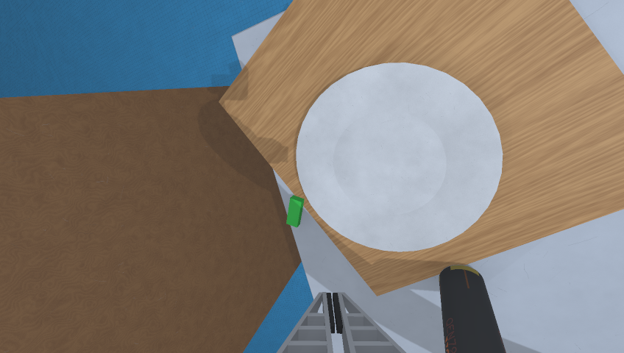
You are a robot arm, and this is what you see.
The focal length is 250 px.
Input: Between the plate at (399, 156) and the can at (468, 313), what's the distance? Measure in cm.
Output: about 18.3 cm
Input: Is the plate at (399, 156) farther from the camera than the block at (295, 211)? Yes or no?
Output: no
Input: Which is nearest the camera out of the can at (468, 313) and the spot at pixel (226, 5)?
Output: the can at (468, 313)
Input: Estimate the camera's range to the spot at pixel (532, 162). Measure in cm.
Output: about 26.9 cm
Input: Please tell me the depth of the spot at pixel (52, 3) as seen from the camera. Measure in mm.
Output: about 1411 mm
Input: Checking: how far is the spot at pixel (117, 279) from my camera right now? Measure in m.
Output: about 0.484 m
